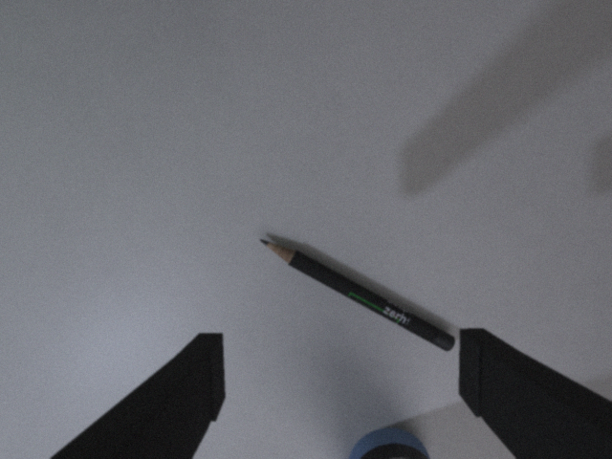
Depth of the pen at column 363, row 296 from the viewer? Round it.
Depth: 23 cm.
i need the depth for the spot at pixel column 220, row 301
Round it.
About 24 cm.
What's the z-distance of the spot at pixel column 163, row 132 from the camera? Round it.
I'd say 23 cm.
